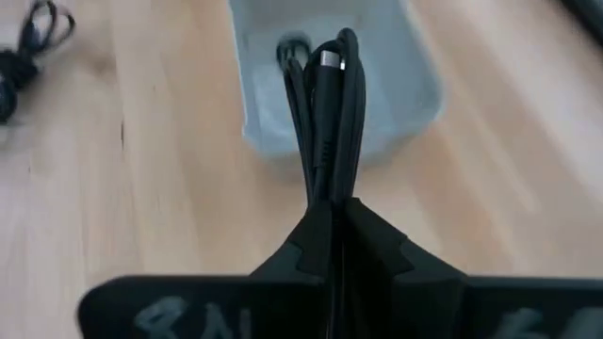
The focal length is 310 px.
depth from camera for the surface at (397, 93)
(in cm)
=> 28.5
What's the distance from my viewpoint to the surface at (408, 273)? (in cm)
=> 6.2
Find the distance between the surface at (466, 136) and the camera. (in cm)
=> 29.4
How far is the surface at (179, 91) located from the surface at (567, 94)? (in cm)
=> 39.5
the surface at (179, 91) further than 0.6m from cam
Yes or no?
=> no
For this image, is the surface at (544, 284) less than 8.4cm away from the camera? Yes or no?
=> yes
